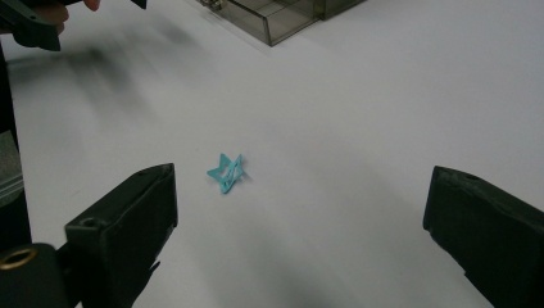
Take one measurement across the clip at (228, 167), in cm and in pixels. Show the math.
Actual size ≈ 2.5 cm
Edge pixels: (217, 181), (240, 154)
Apparent size = √((240 - 217)² + (181 - 154)²) = 35 px
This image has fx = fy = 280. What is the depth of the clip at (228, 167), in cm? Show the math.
Depth = focal length × actual size / apparent size = 280 × 2.5 / 35 = 20.0 cm
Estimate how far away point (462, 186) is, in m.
0.08
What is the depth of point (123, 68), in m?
0.30
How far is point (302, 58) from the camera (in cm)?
27.1
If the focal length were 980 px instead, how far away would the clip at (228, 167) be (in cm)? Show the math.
Depth = focal length × actual size / apparent size = 980 × 2.5 / 35 = 70.0 cm
